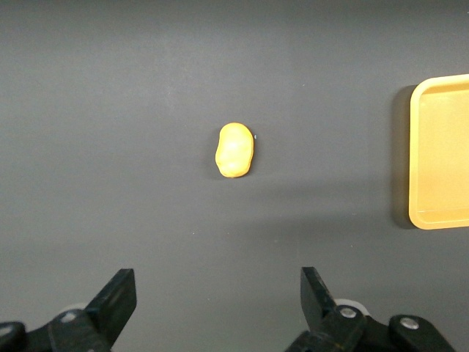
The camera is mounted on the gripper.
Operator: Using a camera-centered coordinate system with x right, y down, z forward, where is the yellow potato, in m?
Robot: [-0.002, -0.046, 0.462]
